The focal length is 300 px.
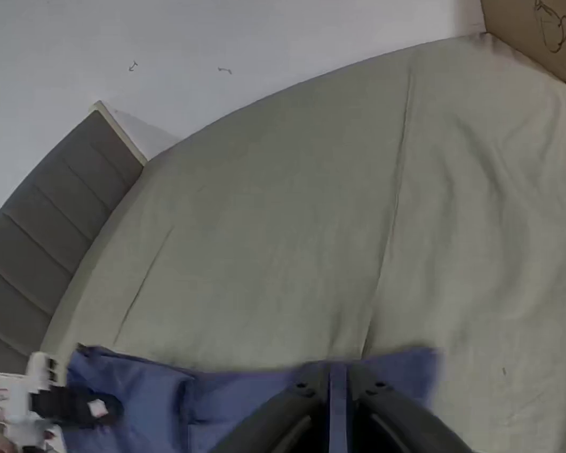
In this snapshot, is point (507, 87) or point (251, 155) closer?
point (507, 87)

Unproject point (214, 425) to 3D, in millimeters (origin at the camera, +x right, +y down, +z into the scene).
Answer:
(-83, 212, 280)

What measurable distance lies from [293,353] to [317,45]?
3.231 ft

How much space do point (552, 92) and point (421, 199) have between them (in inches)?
15.79

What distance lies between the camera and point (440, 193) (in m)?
0.358

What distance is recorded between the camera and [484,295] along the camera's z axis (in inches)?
9.61

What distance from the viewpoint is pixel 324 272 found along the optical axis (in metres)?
0.368

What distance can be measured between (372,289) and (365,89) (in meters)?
0.590

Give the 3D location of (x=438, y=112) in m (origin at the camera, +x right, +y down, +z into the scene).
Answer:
(0.282, -0.219, 0.492)

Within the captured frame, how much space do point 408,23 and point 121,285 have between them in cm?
112.6

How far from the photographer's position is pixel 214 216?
0.607m

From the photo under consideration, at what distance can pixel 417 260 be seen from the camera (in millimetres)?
312

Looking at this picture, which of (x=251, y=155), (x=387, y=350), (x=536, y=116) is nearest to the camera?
(x=387, y=350)

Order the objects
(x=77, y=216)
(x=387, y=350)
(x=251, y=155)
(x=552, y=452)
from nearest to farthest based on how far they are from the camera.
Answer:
(x=552, y=452), (x=387, y=350), (x=251, y=155), (x=77, y=216)

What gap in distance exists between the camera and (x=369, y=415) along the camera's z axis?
2.78 inches

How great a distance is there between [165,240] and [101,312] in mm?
229

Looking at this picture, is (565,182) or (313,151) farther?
(313,151)

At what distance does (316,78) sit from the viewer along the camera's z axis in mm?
974

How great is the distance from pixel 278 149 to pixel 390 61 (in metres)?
0.479

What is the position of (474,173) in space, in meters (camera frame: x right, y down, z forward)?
(0.256, -0.077, 0.352)

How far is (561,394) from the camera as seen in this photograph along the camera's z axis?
0.480 ft

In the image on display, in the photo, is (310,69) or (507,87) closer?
(507,87)

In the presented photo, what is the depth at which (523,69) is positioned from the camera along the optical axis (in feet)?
1.576
